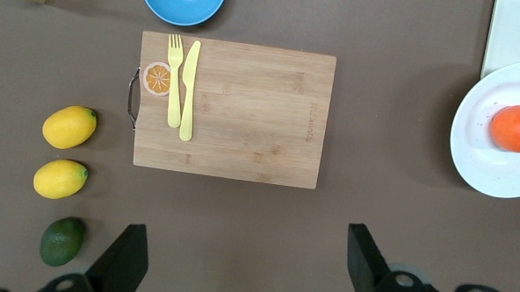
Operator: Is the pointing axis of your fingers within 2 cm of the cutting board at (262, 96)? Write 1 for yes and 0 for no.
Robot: 0
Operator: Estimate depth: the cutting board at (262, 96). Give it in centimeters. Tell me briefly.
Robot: About 57.9 cm.
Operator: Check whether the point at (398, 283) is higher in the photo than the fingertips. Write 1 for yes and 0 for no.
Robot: 0.
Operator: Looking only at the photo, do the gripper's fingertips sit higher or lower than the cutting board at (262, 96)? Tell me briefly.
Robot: The gripper's fingertips are lower in the photo.
